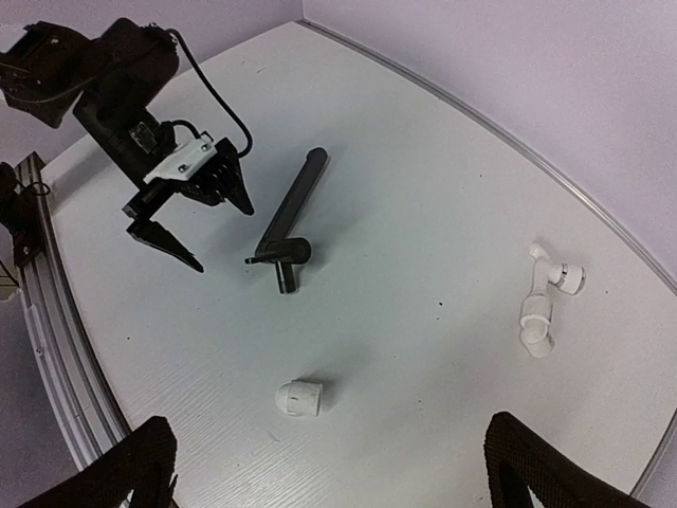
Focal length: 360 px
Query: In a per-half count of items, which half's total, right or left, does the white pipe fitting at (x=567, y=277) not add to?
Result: left
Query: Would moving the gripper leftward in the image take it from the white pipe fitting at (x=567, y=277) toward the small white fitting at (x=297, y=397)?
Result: yes
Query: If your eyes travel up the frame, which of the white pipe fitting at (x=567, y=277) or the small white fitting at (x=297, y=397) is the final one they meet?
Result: the white pipe fitting
